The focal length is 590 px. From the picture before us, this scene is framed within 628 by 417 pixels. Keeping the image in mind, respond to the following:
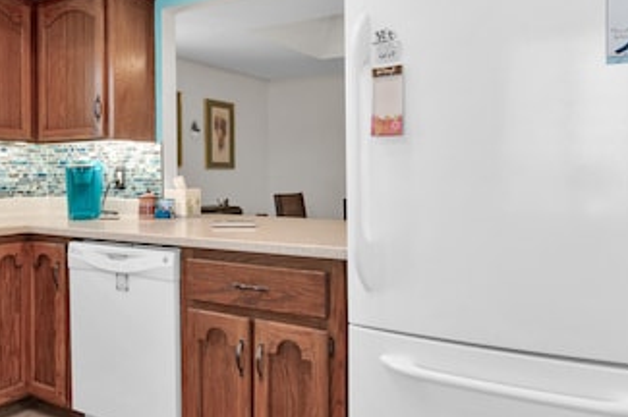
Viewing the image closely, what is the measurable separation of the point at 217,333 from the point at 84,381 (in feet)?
2.42

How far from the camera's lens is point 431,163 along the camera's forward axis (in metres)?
1.53

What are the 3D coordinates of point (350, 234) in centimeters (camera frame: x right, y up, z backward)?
(9, -7, -165)

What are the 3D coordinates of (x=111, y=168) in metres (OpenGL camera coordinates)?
(-1.18, 0.23, -3.28)

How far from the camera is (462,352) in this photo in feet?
5.02

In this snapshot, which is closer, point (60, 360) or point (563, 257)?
point (563, 257)

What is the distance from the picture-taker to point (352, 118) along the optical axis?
5.42 feet

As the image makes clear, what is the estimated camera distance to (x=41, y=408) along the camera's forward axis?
8.63 feet

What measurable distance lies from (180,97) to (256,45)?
1.03m

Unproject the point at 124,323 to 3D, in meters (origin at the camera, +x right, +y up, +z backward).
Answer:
(-0.76, -0.46, -2.28)

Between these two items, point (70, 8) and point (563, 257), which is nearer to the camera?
point (563, 257)

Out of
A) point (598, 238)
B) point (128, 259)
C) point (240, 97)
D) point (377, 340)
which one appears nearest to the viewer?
point (598, 238)

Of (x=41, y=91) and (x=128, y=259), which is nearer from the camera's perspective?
(x=128, y=259)

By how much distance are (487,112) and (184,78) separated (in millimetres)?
5014

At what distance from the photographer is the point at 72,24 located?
3.03 metres

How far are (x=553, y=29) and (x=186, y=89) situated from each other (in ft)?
16.6

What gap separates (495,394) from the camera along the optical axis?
4.87ft

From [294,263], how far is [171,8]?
1971 millimetres

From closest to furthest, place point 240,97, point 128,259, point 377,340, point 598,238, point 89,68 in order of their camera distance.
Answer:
point 598,238 < point 377,340 < point 128,259 < point 89,68 < point 240,97

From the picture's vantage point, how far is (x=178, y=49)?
5.29 metres

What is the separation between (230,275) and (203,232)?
1.13ft

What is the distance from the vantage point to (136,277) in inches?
88.3

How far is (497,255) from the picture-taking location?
57.8 inches
